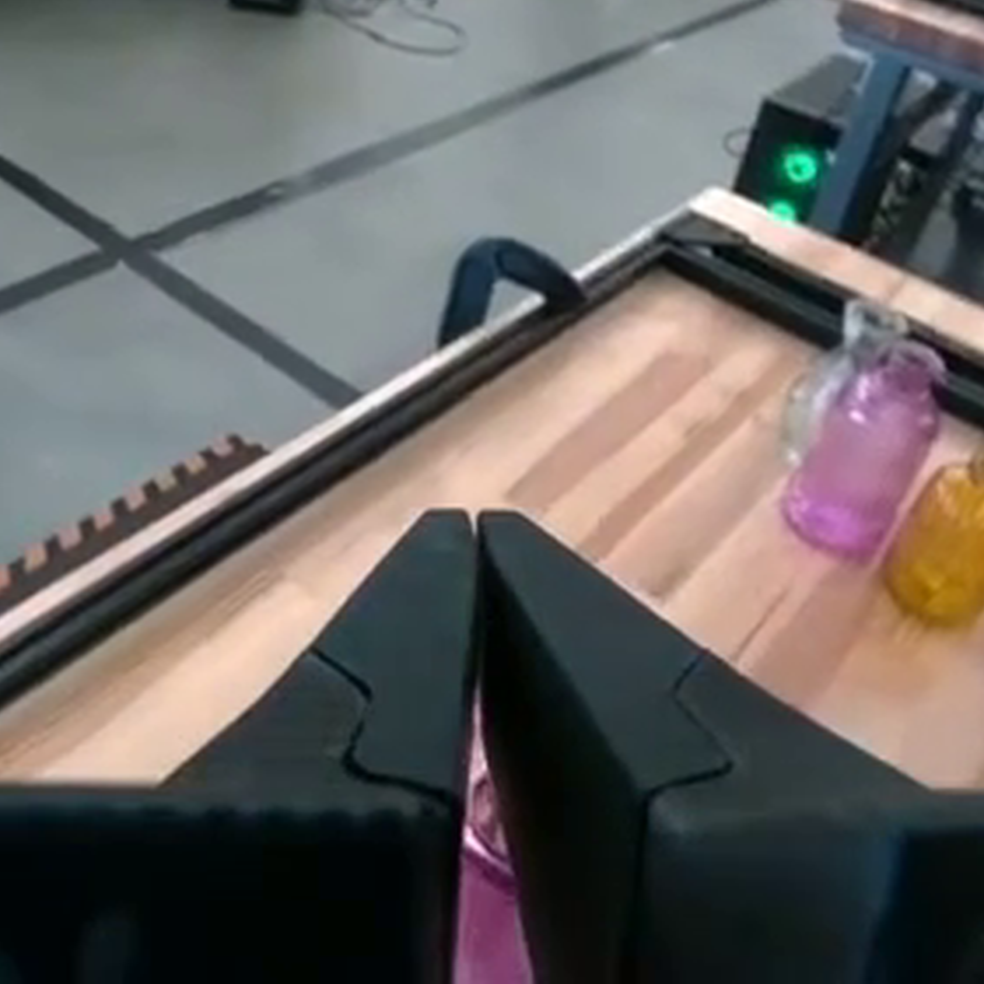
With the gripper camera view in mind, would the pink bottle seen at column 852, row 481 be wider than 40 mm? yes
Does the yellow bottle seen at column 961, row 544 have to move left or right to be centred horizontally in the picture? left
